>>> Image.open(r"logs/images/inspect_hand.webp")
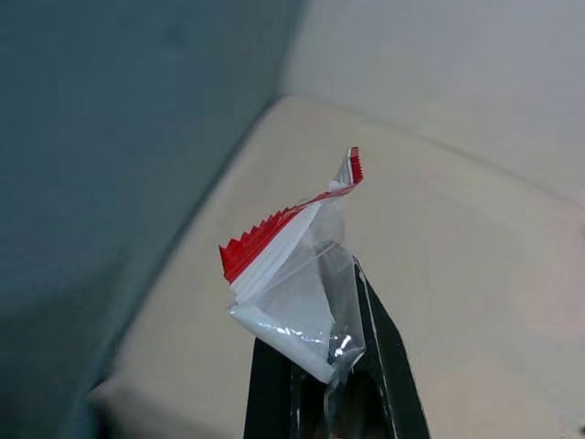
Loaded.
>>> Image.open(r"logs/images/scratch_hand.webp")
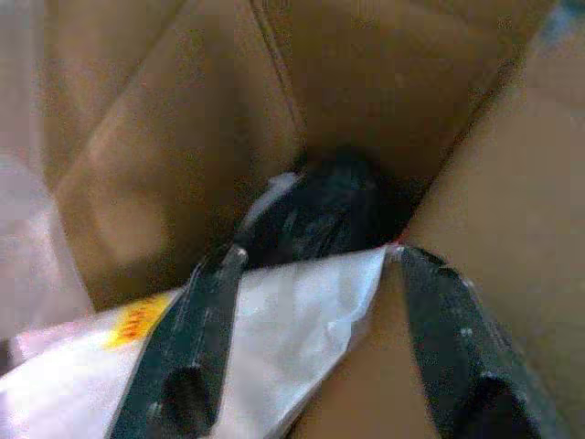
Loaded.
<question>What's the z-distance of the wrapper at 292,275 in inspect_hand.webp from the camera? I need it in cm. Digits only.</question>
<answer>7.9</answer>
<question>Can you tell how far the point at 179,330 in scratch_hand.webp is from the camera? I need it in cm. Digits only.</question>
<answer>7.2</answer>
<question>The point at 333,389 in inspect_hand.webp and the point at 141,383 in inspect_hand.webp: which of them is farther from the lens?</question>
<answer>point at 141,383 in inspect_hand.webp</answer>
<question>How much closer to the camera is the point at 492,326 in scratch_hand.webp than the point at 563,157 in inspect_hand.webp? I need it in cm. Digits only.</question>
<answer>84.0</answer>
